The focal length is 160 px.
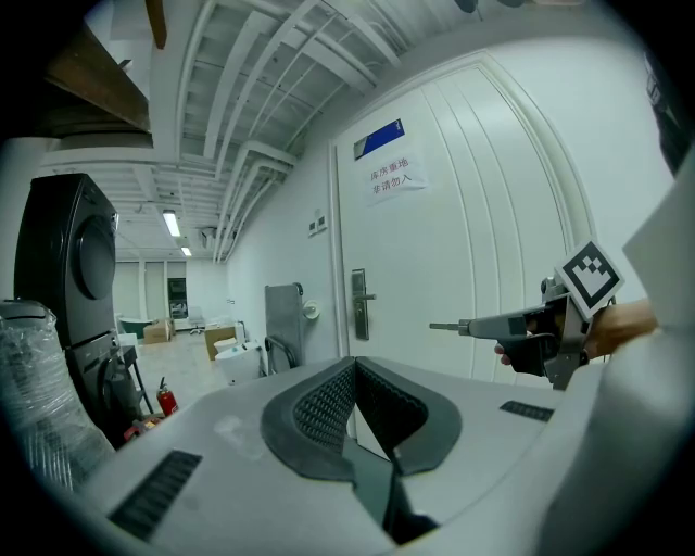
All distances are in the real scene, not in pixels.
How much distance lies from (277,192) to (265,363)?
2262 mm

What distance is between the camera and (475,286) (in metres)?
0.455

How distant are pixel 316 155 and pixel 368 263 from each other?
1.008 meters

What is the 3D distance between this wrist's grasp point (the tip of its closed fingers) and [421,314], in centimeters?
53.6

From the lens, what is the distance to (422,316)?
0.572 meters

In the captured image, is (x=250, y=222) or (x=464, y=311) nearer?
(x=464, y=311)

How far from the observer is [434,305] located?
0.542 meters

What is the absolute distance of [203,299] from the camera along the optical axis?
3870 millimetres

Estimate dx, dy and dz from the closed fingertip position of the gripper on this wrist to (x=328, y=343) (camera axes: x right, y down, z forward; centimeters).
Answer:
(-15.5, 36.9, 88.6)

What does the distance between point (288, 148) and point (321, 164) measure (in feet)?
1.888

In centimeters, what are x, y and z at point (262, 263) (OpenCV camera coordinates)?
(-110.7, -17.6, 188.3)

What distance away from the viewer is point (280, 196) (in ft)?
4.984

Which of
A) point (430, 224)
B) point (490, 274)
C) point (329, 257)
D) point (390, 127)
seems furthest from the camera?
point (329, 257)

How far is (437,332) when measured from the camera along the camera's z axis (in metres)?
0.536

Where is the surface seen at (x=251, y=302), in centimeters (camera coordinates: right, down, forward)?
(-157.3, 39.3, 232.9)

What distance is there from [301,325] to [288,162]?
1398 mm

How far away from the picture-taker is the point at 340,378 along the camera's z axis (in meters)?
0.085

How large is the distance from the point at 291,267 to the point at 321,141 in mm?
1043

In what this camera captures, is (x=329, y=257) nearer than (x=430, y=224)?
No

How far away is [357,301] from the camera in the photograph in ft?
2.510

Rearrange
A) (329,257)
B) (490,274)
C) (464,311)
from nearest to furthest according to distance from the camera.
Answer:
(490,274), (464,311), (329,257)

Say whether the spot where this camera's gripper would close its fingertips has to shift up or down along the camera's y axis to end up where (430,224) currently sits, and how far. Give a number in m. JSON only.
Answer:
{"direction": "up", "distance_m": 0.247}

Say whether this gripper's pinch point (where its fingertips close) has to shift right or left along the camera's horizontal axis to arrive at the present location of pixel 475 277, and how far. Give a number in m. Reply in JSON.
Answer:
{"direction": "right", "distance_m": 0.388}

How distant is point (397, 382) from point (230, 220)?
3.072 meters

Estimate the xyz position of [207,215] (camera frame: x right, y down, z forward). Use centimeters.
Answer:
(-273.9, -118.4, 243.0)

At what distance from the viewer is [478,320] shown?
0.569 ft

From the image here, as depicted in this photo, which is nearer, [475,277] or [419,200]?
[475,277]
